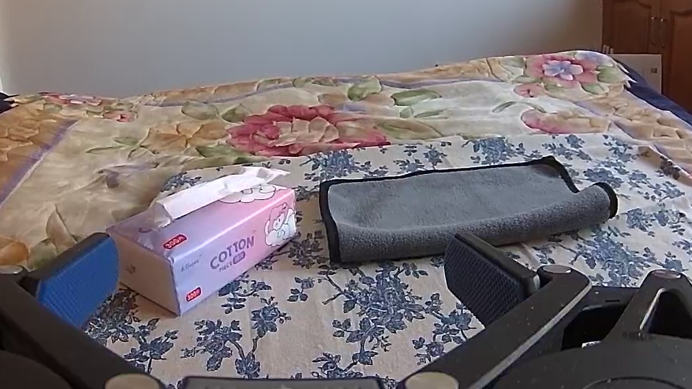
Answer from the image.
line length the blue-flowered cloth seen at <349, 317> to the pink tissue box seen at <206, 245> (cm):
11.4
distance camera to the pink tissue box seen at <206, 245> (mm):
357
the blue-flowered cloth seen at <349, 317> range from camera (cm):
33.4
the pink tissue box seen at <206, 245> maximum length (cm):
15.4
